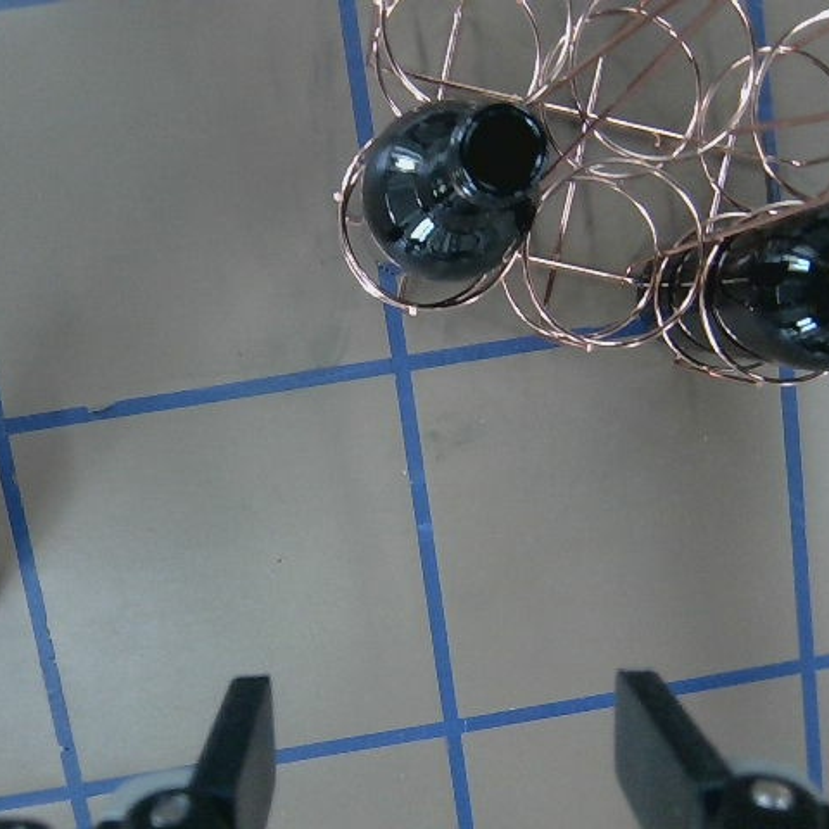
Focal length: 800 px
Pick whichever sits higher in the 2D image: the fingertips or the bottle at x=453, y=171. the bottle at x=453, y=171
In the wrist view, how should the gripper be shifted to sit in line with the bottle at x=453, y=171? 0.3 inches to the right / 4.7 inches up
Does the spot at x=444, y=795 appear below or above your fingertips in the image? below
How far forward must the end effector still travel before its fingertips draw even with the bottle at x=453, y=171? 3.5 inches
